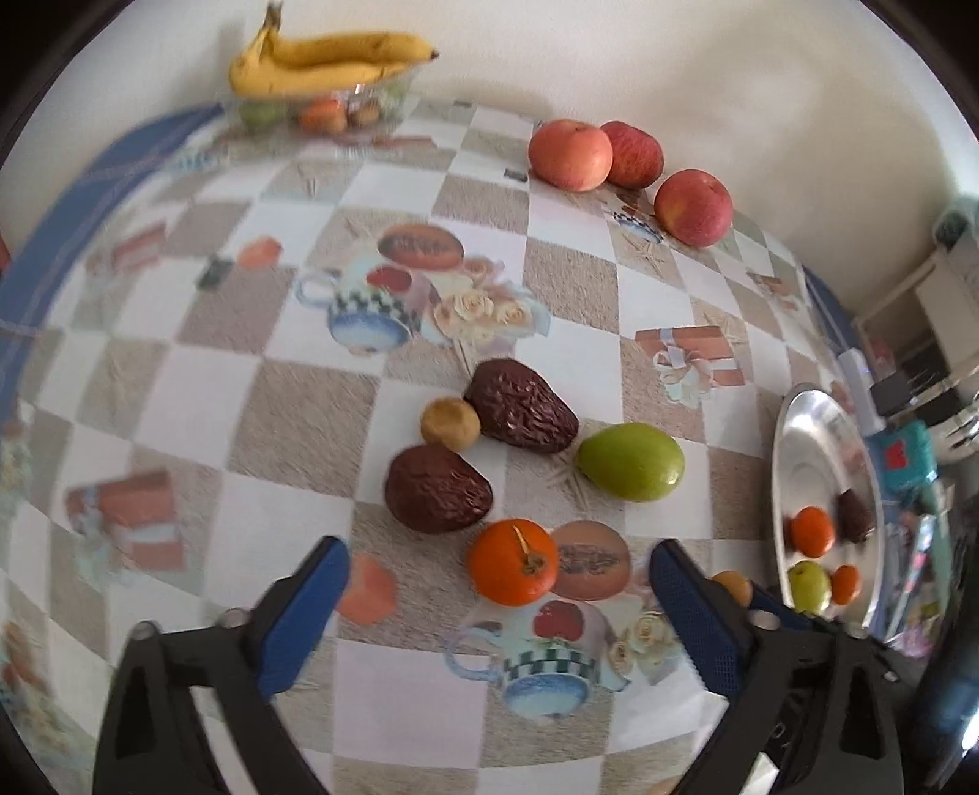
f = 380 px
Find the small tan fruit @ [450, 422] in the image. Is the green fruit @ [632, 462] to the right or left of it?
right
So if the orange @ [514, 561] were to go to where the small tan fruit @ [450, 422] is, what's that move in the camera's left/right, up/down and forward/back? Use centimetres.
2.6 centimetres left, 5.2 centimetres up, 2.0 centimetres forward
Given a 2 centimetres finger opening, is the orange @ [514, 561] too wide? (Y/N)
Y
